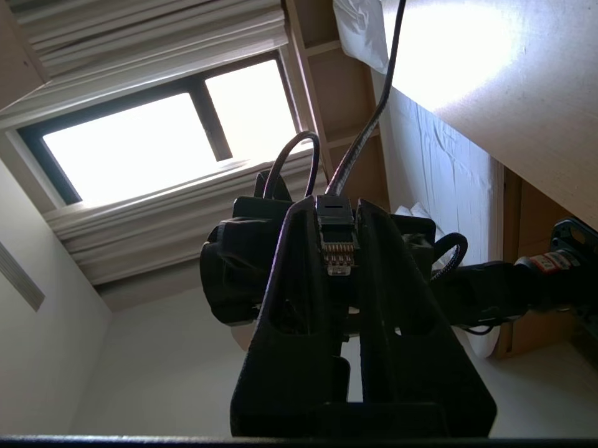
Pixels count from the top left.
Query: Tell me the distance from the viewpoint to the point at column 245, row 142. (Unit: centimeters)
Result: 280.2
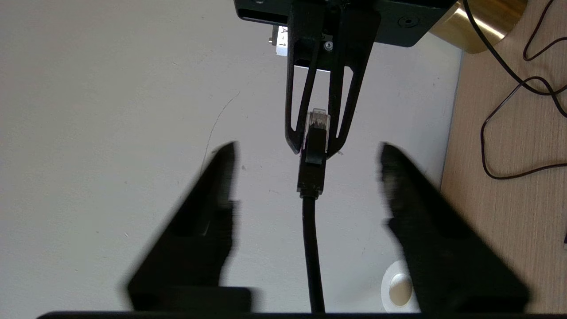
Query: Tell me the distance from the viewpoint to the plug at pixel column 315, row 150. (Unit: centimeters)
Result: 12.6
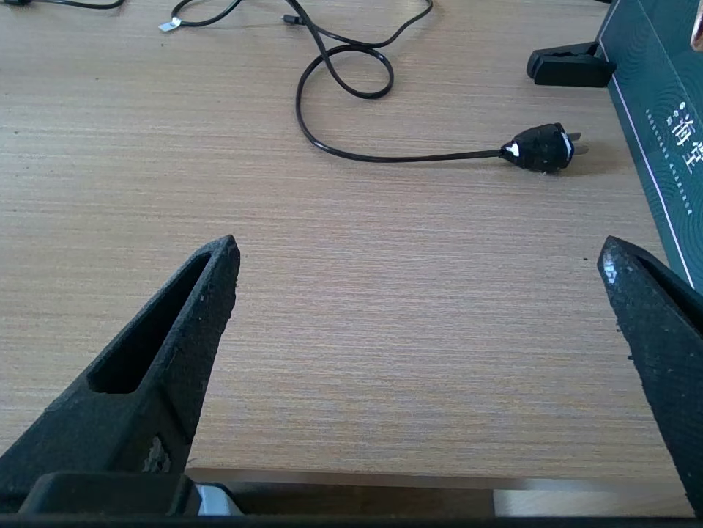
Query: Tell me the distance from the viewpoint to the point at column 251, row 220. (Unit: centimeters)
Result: 32.4
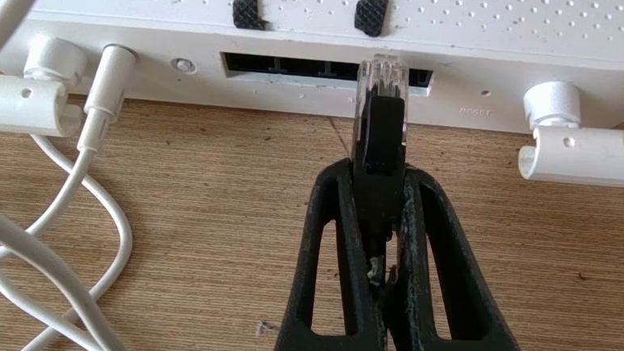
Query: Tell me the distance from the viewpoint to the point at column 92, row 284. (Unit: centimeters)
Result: 14.6
